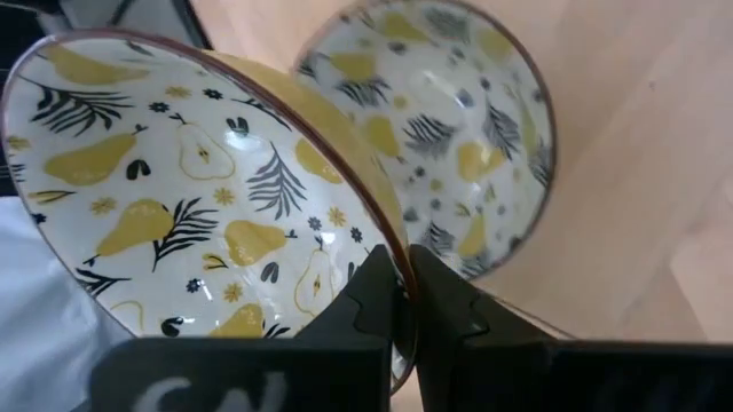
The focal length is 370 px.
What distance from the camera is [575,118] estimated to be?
0.586 ft

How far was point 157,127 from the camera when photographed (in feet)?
0.44

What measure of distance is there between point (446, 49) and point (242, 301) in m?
0.14

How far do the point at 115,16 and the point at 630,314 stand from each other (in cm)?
74.6

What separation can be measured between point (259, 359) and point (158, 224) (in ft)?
0.46

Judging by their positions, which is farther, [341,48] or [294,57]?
[294,57]

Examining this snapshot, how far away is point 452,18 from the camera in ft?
0.48

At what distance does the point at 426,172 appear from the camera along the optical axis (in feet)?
0.66

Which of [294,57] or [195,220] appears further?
[294,57]

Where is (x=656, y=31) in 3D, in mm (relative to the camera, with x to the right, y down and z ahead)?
(123, -74, 157)

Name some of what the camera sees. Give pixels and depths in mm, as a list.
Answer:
- held patterned bowl [196, 206]: 154 mm

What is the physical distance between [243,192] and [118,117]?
0.165ft

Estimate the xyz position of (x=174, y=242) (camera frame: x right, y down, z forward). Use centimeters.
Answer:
(-8.0, 1.5, 15.5)

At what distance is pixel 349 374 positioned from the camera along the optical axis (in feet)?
0.11

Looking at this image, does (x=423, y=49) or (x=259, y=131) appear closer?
(x=259, y=131)

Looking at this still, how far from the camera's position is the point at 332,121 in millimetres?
100

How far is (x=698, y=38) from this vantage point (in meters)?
0.15

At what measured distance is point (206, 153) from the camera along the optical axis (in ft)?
0.48
